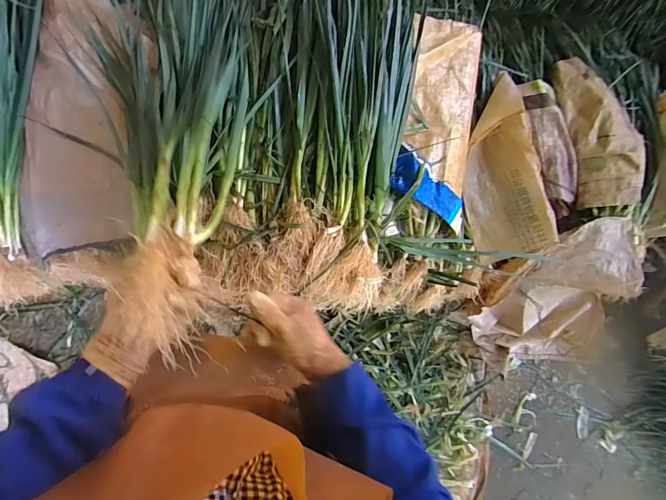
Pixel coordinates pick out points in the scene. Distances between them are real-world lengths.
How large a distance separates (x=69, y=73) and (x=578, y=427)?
1999mm

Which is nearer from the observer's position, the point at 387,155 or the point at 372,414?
the point at 372,414

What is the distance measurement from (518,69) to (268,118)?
0.86m

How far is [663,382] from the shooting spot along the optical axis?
1.44m

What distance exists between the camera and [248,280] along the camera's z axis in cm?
68.9

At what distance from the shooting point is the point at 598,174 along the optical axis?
1.08 meters

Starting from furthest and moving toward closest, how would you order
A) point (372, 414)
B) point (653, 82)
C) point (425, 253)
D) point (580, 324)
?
point (580, 324)
point (653, 82)
point (425, 253)
point (372, 414)

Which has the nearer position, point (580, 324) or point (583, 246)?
point (583, 246)

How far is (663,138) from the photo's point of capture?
1128 mm

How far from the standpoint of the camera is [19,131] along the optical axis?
0.70 m

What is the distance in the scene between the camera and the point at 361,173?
71.6 centimetres

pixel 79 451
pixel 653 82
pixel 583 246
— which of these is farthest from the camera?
pixel 653 82

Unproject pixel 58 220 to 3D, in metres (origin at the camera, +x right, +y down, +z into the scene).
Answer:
(-0.566, -0.060, 0.733)

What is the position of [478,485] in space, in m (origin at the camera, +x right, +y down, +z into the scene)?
(0.564, 0.922, 1.526)

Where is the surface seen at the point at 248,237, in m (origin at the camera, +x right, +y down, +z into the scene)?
(-0.155, -0.023, 0.671)

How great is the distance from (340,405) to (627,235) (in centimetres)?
104.3

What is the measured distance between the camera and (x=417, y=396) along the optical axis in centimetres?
132.9

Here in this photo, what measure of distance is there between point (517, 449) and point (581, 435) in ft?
0.89

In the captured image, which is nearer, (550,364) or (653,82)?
(653,82)

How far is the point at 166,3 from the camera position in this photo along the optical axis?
0.69 meters

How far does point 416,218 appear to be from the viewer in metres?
0.85

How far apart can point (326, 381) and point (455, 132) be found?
0.65m

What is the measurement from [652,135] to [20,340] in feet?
6.80
